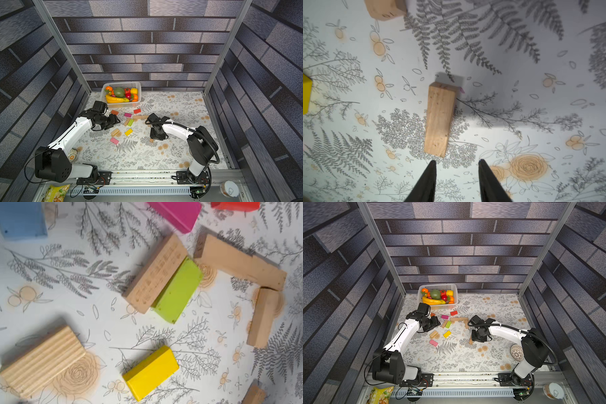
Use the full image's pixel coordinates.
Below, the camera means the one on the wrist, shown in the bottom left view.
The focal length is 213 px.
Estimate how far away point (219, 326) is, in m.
0.272
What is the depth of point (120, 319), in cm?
21.0
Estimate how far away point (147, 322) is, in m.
0.225
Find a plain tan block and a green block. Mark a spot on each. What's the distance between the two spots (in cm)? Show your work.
Plain tan block: at (155, 273), depth ≈ 20.2 cm
Green block: at (177, 290), depth ≈ 21.6 cm
Gap across the image ≈ 2.7 cm
Depth gap = 21.6 - 20.2 = 1.4 cm
Total distance = √(gap across the image² + depth gap²) = √(2.7² + 1.4²) = 3.0 cm
